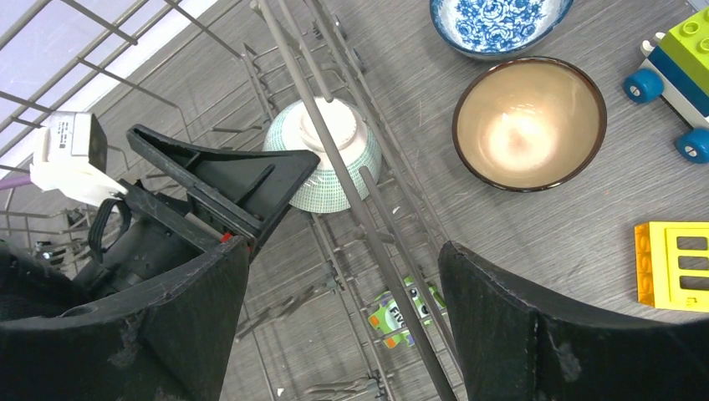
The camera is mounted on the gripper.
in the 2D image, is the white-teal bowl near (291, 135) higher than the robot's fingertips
yes
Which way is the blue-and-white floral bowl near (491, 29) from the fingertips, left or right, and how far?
right 5.6 inches
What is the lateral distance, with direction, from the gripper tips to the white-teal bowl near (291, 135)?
left 1.7 inches
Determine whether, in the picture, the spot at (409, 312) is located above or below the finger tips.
below
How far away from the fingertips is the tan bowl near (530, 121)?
approx. 10.2 inches
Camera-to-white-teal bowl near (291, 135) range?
approx. 11.6 inches
